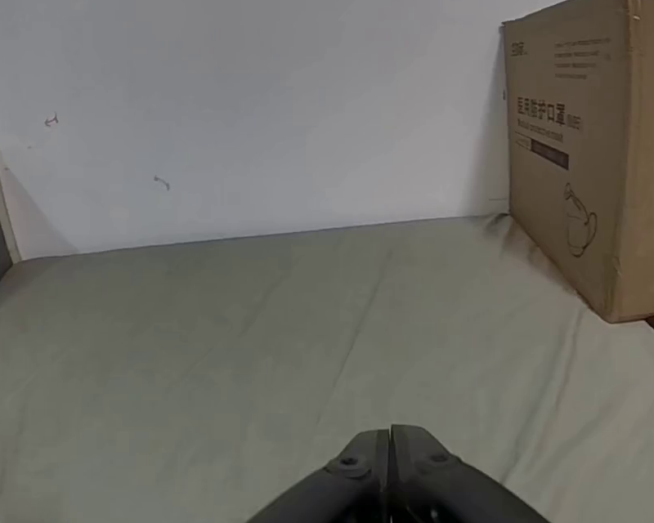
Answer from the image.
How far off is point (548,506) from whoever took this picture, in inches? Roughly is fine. 14 inches
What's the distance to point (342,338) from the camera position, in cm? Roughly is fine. 69 centimetres
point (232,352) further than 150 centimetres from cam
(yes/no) no
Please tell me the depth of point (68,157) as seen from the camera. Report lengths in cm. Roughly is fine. 122 centimetres
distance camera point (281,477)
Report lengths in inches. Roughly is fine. 18 inches
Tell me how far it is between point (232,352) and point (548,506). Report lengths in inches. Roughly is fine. 19 inches
